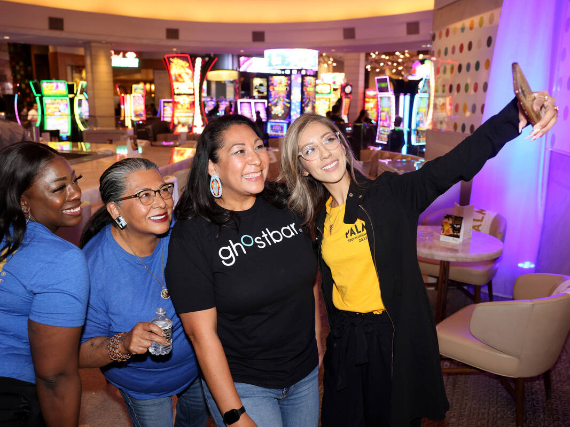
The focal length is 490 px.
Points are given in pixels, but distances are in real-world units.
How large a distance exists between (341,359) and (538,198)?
2.92 meters

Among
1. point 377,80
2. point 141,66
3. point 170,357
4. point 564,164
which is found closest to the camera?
point 170,357

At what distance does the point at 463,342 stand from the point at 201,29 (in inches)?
459

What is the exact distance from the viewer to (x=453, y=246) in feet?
11.3

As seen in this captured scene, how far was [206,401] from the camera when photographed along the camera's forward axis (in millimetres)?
1567

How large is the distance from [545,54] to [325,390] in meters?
3.34

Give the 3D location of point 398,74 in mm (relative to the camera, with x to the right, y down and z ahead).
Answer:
(5996, -7331, 25702)

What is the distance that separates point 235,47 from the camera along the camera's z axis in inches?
507

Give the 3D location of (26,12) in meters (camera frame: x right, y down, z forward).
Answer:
(-5.69, -4.43, 10.76)

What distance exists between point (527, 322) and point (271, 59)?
11.0 m

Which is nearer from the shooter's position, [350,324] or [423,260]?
[350,324]

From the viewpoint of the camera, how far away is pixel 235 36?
1257 centimetres

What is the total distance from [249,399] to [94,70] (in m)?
12.5

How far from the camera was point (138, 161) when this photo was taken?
162 cm

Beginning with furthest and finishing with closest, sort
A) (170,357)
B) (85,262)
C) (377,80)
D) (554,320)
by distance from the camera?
(377,80), (554,320), (170,357), (85,262)

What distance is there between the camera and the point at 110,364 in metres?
1.59

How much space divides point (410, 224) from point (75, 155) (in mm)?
5215

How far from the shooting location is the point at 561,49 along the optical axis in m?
3.64

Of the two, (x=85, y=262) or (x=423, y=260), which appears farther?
(x=423, y=260)

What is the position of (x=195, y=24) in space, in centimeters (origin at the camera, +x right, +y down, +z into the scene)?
(-227, -482, 1243)

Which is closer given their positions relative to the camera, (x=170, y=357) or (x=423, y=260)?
(x=170, y=357)

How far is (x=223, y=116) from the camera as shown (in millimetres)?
1674

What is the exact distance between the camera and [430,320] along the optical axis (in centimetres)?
171
